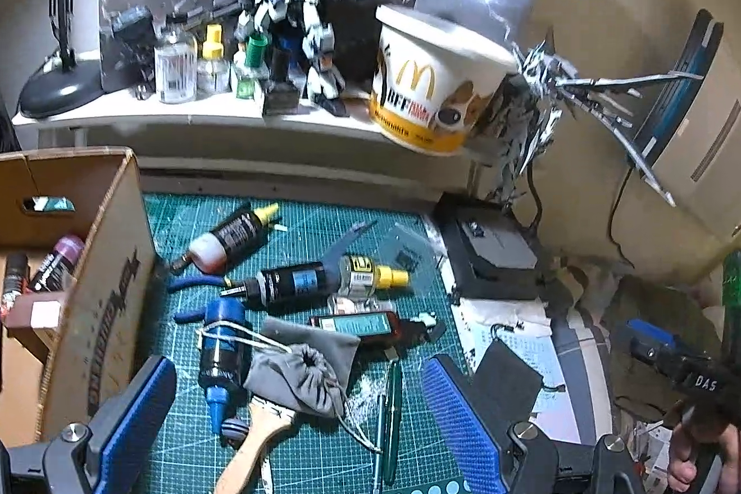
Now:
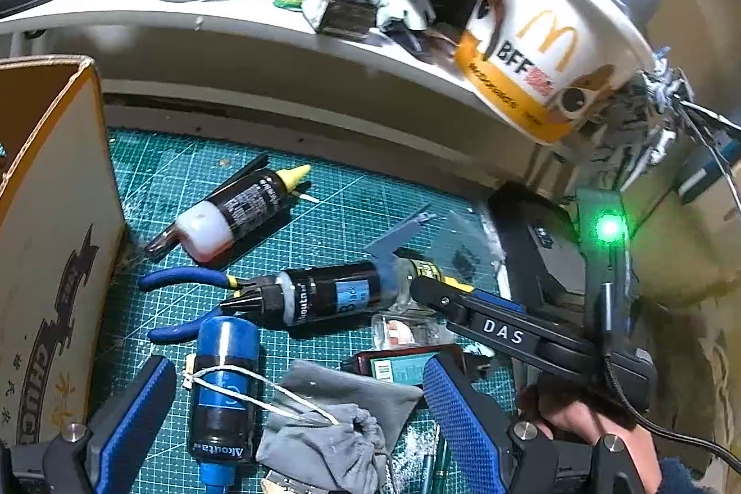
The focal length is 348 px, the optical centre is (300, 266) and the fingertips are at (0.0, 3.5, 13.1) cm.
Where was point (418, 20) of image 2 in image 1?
[331, 90]
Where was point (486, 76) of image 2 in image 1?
[384, 117]
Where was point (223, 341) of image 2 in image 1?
[220, 311]
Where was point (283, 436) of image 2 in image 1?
[257, 364]
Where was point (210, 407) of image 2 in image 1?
[212, 348]
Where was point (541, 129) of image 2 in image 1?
[434, 144]
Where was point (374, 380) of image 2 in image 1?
[320, 329]
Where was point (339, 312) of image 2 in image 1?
[297, 294]
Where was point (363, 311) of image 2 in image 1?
[317, 293]
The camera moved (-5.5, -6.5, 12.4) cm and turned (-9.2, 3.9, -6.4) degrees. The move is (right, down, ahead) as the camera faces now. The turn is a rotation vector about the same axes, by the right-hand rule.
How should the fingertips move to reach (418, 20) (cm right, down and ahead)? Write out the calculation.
In image 1: (331, 90)
Lens distortion: too large to triangulate
Depth ≈ 21.6 cm
Right of the camera ≈ 9.5 cm
Down from the camera ≈ -19.7 cm
From the fingertips = (right, down, depth) - fingertips = (9.5, -19.7, 21.6) - (0.0, 3.5, 13.1) = (9.5, -23.2, 8.5) cm
Between the fingers? no
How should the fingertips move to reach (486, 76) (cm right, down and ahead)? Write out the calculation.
In image 1: (384, 117)
Lens distortion: too large to triangulate
Depth ≈ 22.2 cm
Right of the camera ≈ 15.1 cm
Down from the camera ≈ -15.4 cm
From the fingertips = (right, down, depth) - fingertips = (15.1, -15.4, 22.2) - (0.0, 3.5, 13.1) = (15.1, -18.9, 9.1) cm
Between the fingers? no
